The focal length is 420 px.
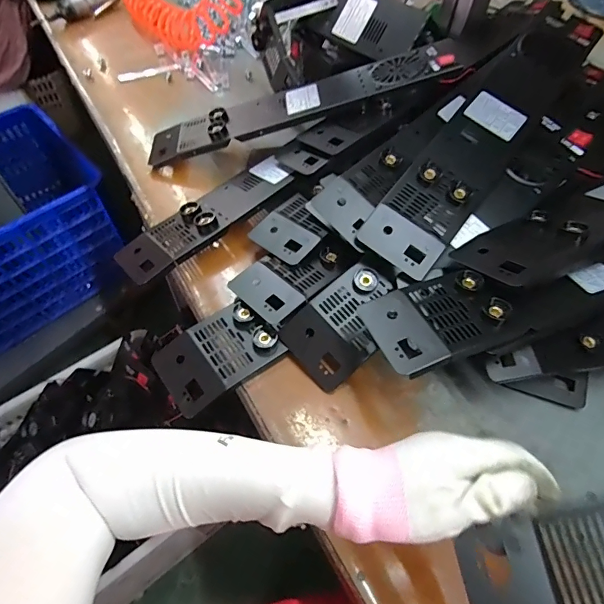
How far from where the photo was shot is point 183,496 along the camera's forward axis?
28.6 cm

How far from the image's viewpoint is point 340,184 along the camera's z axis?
1.749 feet

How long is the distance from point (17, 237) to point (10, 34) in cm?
67.1

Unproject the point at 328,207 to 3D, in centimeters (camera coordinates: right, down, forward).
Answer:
(3.5, -12.2, 54.3)

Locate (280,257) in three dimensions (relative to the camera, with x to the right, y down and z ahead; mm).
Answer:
(-28, -58, 550)

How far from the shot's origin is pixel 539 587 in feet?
0.902

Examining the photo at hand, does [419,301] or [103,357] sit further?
[103,357]

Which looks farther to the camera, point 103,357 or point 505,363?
point 103,357

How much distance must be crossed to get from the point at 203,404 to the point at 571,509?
0.347 meters

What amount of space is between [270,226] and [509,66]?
415 millimetres

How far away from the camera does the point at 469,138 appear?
1.844ft

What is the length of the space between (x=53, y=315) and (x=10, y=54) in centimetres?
77.4

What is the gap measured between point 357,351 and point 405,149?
27.9cm

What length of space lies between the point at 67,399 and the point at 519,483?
945 mm

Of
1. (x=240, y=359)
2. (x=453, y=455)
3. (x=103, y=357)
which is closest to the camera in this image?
(x=453, y=455)

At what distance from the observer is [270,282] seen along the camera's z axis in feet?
1.761

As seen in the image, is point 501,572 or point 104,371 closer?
point 501,572

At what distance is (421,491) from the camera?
0.829ft

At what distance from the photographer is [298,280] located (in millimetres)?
532

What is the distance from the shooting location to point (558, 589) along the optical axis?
0.274 metres

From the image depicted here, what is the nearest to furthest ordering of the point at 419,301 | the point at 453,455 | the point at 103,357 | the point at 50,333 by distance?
the point at 453,455 → the point at 419,301 → the point at 103,357 → the point at 50,333

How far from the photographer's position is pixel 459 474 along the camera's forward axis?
0.259 m

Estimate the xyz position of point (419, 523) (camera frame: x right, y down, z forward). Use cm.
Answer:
(6.9, 13.0, 24.6)
